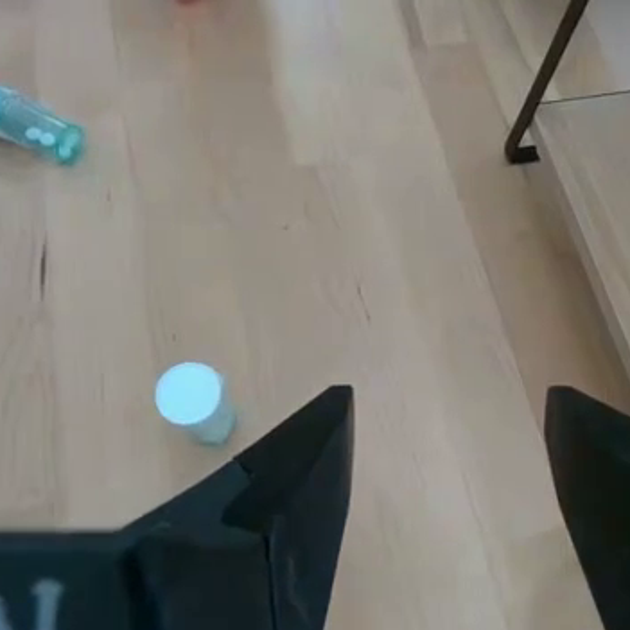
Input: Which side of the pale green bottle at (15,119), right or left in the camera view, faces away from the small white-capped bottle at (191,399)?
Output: left
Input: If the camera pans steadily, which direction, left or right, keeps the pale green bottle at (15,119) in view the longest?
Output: left
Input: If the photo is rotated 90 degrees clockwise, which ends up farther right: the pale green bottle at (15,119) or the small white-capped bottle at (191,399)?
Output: the pale green bottle
